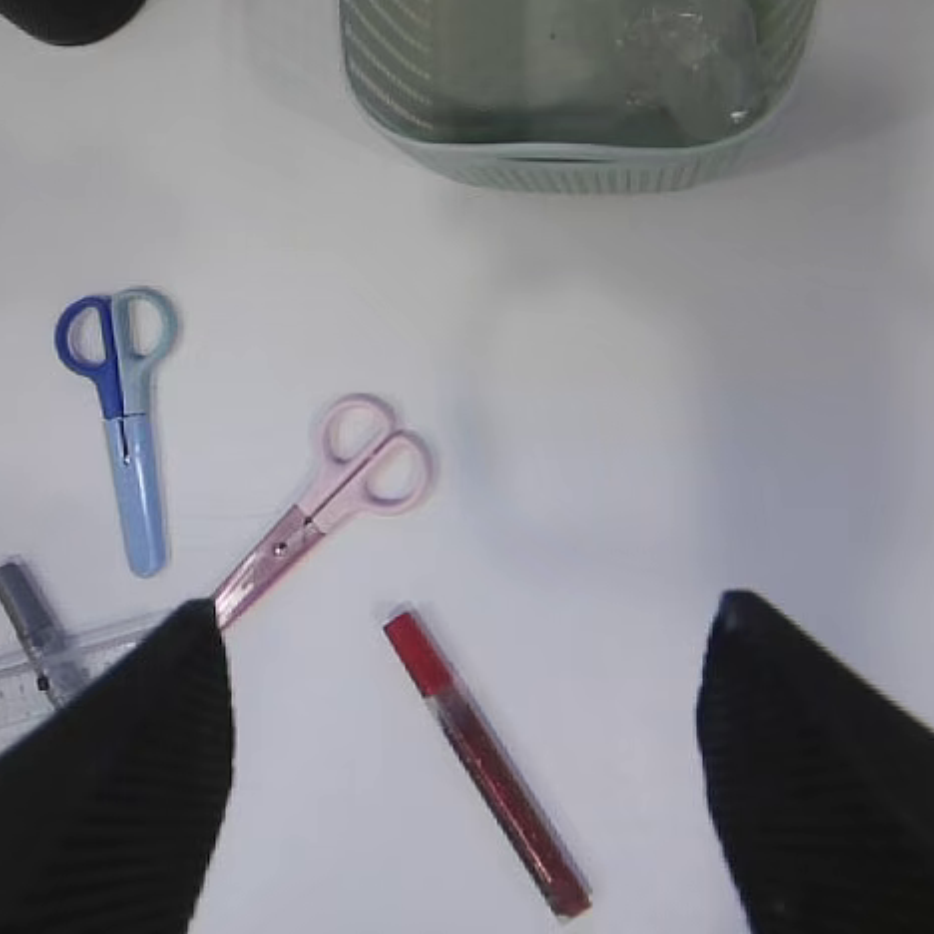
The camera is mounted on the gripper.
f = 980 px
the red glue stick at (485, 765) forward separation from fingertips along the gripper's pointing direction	190 millimeters
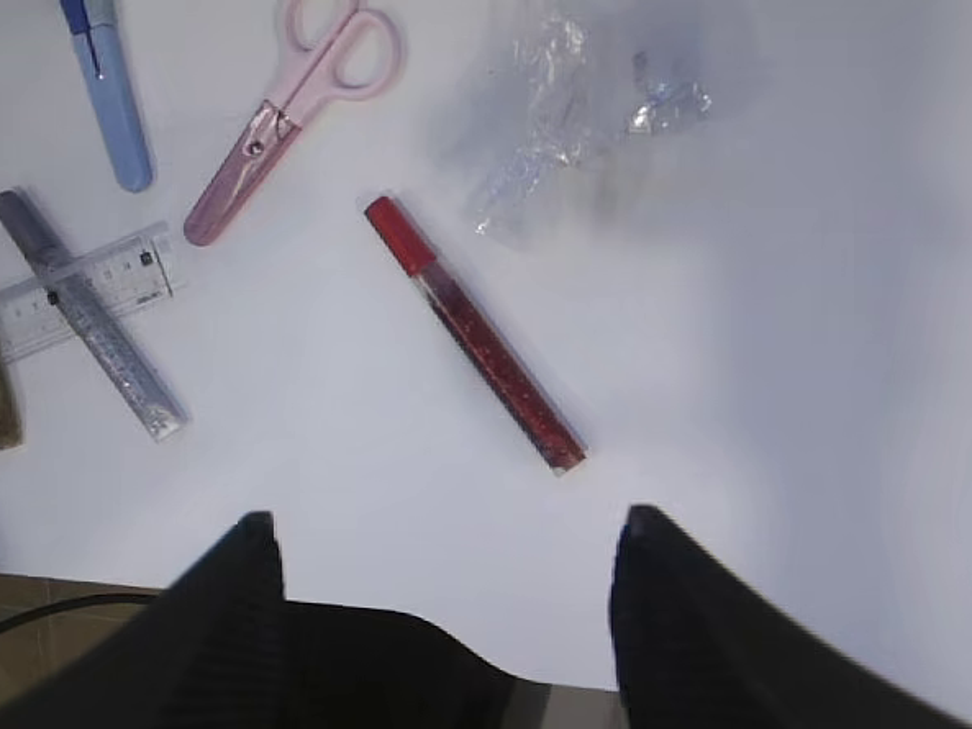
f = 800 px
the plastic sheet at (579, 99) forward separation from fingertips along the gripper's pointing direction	213 millimeters
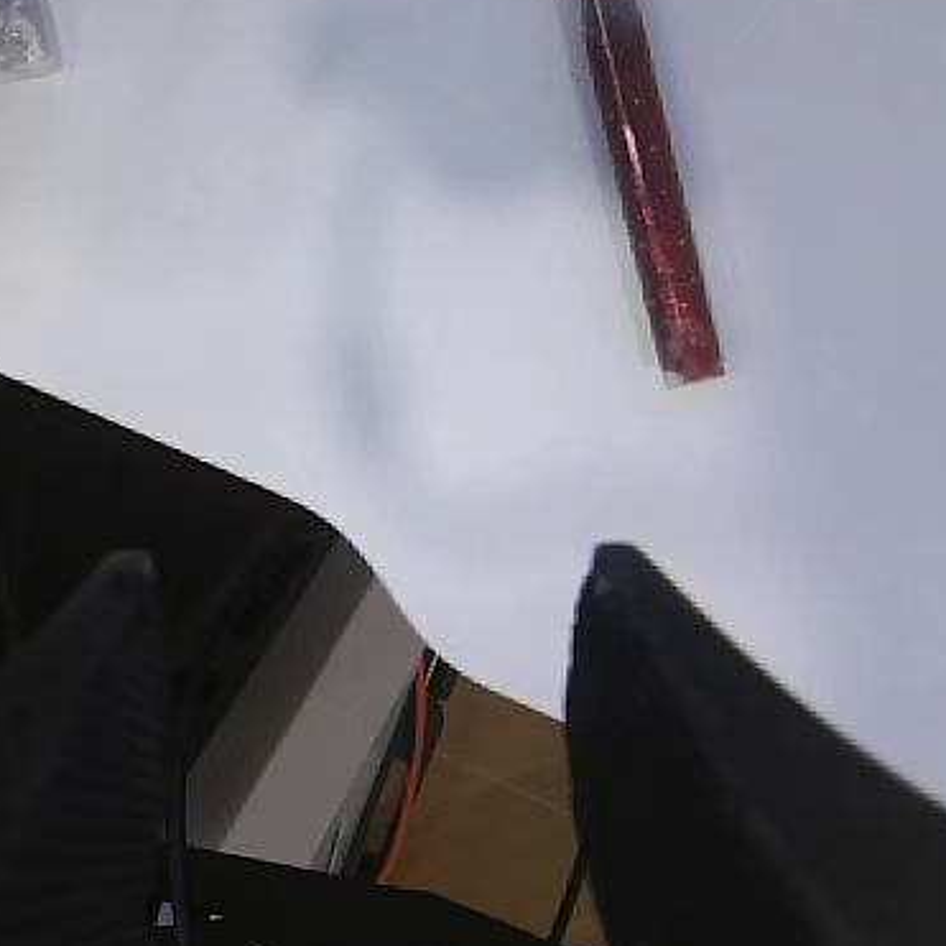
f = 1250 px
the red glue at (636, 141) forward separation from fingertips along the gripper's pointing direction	176 millimeters
